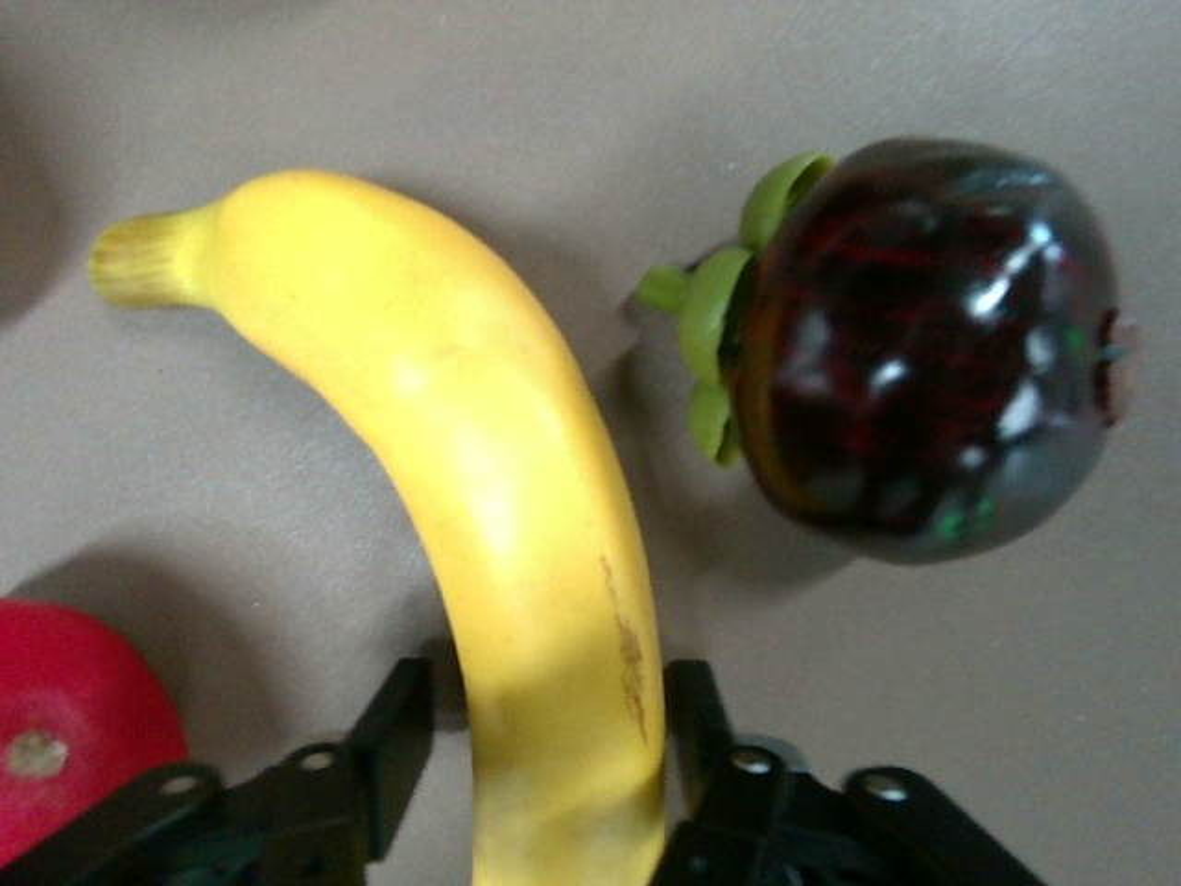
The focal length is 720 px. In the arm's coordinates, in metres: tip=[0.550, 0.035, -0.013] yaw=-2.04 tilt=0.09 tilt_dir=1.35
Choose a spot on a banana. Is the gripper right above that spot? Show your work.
Banana: at (351, 281)
Spot straight below the gripper: (551, 721)
Gap right in the image ≈ -0.022 m
Gap up in the image ≈ 0.095 m
Image right, in the arm's axes = (cos(yaw), sin(yaw)) = (cos(-2.04), sin(-2.04)) = (-0.452, -0.892)
Image up, in the arm's axes = (-sin(yaw), cos(yaw)) = (0.892, -0.452)
Move = gap right · image right + gap up · image up = -0.022 · (-0.452, -0.892) + 0.095 · (0.892, -0.452) = (0.095, -0.023) m
New position = tip + move = (0.550, 0.035) + (0.095, -0.023) = (0.645, 0.012) m
Length of the move = √(0.095² + (-0.023)²) = 0.098 m
Lined up (within 0.02 m)? 0.098 ≥ 0.02, so no
